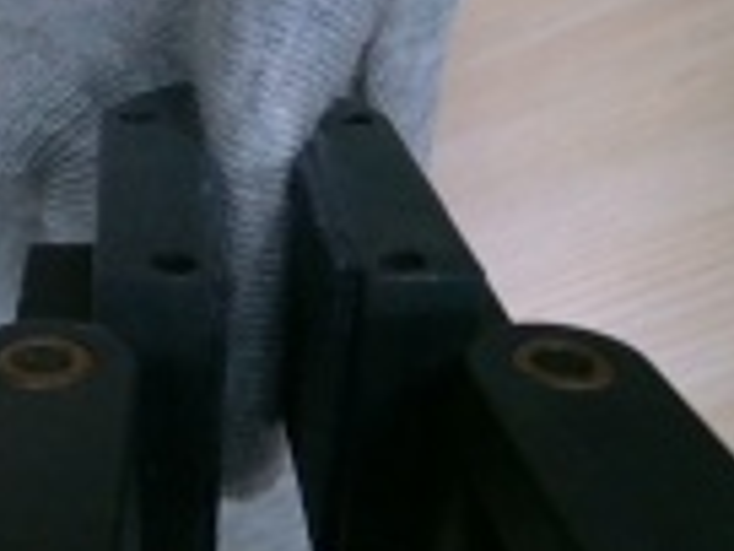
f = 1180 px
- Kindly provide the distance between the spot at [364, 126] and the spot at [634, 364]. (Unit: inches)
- Around 1.5 in, point to point.
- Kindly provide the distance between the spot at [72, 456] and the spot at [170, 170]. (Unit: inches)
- Around 1.4 in, point to point.
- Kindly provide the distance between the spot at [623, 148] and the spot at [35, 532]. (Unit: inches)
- Around 5.9 in, point to point.
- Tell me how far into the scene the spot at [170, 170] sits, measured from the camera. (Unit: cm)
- Around 9.7 cm.
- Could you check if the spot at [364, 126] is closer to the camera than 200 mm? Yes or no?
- Yes
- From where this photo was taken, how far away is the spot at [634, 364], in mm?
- Around 80 mm.
